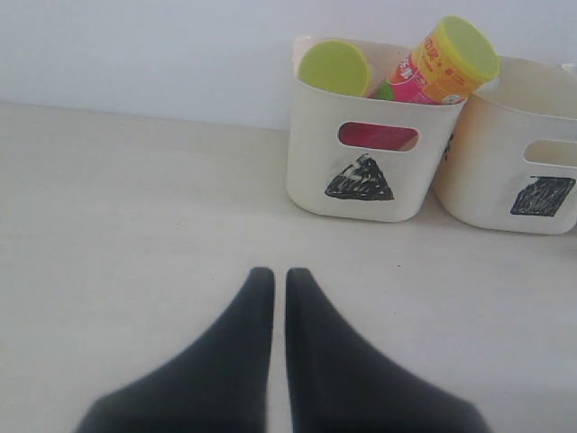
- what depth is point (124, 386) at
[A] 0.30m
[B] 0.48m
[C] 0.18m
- [A] 0.30m
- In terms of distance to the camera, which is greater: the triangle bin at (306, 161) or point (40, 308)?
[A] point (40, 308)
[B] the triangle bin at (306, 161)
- [B] the triangle bin at (306, 161)
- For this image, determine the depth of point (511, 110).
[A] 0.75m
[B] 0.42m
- [B] 0.42m
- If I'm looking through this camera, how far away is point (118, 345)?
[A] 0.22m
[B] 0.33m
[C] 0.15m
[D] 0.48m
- [B] 0.33m
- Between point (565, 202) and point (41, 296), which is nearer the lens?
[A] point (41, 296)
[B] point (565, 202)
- [A] point (41, 296)
